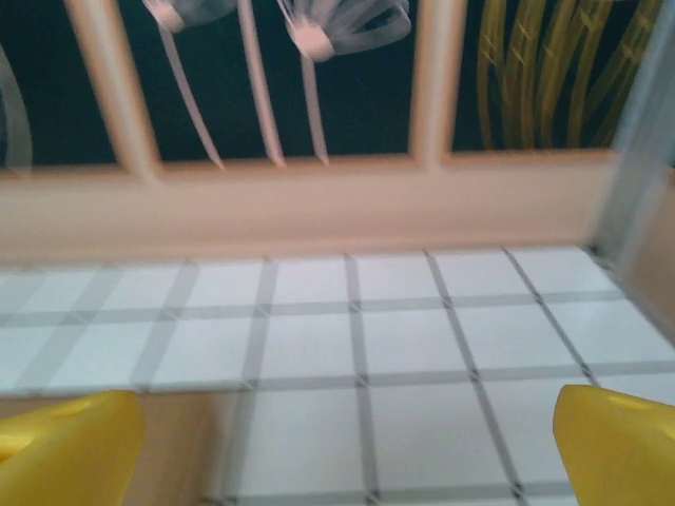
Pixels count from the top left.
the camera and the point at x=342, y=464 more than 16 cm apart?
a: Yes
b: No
a
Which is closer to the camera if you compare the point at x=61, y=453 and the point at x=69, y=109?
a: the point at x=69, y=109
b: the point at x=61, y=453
b
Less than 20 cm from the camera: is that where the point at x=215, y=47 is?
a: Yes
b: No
b
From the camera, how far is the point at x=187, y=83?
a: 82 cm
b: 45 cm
b
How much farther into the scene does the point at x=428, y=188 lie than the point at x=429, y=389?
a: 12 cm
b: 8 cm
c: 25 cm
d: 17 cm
d
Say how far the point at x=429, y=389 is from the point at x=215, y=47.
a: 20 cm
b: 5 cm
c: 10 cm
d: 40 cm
d
